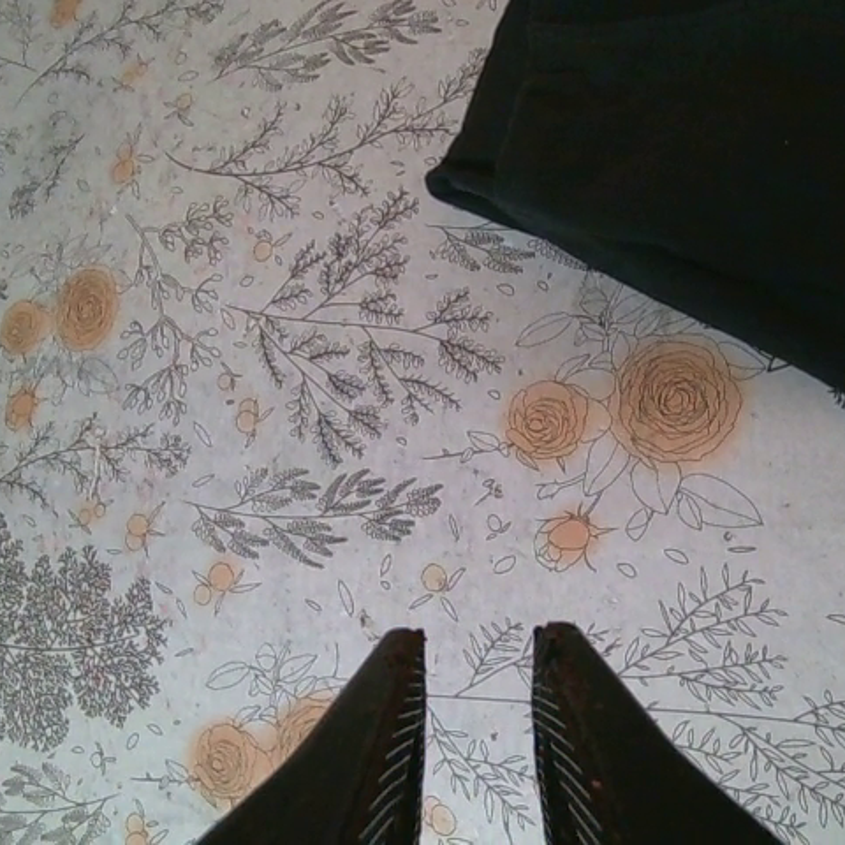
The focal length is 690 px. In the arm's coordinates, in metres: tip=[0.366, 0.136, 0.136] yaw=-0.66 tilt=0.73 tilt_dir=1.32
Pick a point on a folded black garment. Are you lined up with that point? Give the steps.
Folded black garment: at (780, 159)
Going straight down, the gripper lands at: (615, 604)
Error right in the image ≈ 0.058 m
Error up in the image ≈ 0.124 m
Image right, in the arm's axes = (cos(yaw), sin(yaw)) = (cos(-0.66), sin(-0.66)) = (0.790, -0.613)
Image up, in the arm's axes = (-sin(yaw), cos(yaw)) = (0.613, 0.790)
Move = error right * image right + error up * image up = 0.058 * (0.790, -0.613) + 0.124 * (0.613, 0.790) = (0.122, 0.062) m
New position = tip + move = (0.366, 0.136) + (0.122, 0.062) = (0.488, 0.198) m
Distance to move = sqrt(0.122^2 + 0.062^2) = 0.137 m
Lined up (within 0.02 m)? 0.137 >= 0.02, so no
